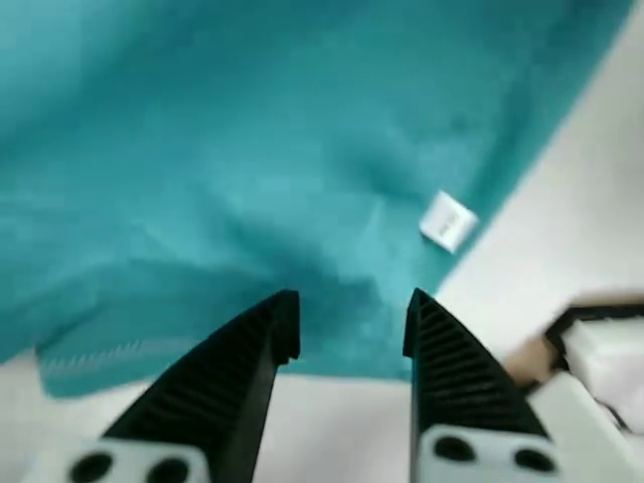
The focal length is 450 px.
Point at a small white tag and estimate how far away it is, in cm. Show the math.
Position in the image: (448, 221)
Edge pixels: (433, 242), (460, 203)
Apparent size = √((460 − 433)² + (242 − 203)²) = 47 px
True size ≈ 1.7 cm
Distance = focal length × true size ÷ apparent size = 450 × 1.7 ÷ 47 = 16.3 cm
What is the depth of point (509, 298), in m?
0.185
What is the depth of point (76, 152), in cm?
13.1
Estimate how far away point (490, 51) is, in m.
0.136
